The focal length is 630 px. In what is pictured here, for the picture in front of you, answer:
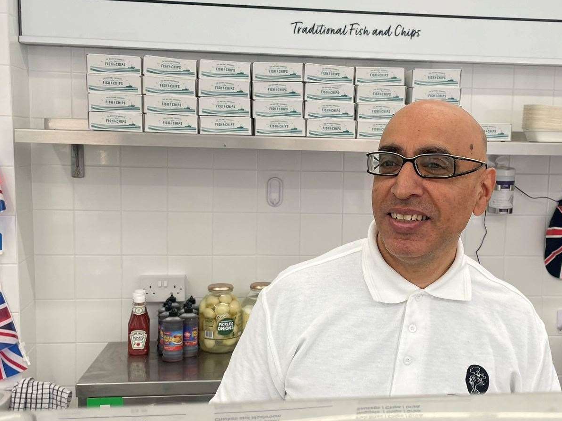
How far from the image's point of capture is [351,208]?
2564mm

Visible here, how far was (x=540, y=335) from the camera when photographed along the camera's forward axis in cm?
130

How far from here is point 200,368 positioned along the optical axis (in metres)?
2.26

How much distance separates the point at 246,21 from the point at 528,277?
5.13 ft

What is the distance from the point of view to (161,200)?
2.51 m

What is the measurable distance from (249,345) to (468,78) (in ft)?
5.50

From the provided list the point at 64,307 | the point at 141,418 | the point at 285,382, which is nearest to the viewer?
the point at 141,418

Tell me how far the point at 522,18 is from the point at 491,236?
878 mm

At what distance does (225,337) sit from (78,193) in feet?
2.63

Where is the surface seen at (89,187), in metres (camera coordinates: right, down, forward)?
(-0.74, -0.09, 2.48)

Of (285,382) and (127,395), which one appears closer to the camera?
(285,382)

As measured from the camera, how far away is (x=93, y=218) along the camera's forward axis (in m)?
2.49

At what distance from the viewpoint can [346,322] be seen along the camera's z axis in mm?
1263

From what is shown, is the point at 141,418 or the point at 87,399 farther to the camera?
the point at 87,399

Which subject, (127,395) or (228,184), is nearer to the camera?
(127,395)

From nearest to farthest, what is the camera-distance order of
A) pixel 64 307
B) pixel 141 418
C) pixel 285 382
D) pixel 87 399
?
1. pixel 141 418
2. pixel 285 382
3. pixel 87 399
4. pixel 64 307

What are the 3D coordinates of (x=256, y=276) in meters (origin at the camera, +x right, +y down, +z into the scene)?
(-0.10, 0.27, 2.55)

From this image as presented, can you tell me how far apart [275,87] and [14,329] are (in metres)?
1.27

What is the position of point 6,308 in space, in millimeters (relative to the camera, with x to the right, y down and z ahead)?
(-967, 346, 2252)

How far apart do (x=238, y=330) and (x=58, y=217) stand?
830 mm

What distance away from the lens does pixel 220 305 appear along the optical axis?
235 cm

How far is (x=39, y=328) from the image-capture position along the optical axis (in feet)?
8.23

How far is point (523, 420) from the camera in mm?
540
